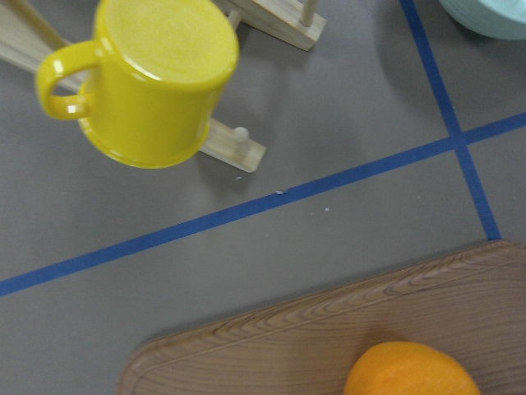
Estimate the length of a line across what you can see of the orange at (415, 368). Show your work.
Actual span ≈ 6.2 cm
Endpoints: (352, 368), (463, 368)
Apparent span = 463 − 352 = 111 px
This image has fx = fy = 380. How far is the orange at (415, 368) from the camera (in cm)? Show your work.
Depth = focal length × actual span ÷ apparent span = 380 × 6.2 ÷ 111 = 21.2 cm
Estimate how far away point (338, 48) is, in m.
0.29
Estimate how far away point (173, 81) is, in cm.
16.5
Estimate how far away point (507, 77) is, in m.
0.29
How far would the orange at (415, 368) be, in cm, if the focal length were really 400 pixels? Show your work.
Depth = focal length × actual span ÷ apparent span = 400 × 6.2 ÷ 111 = 22.3 cm
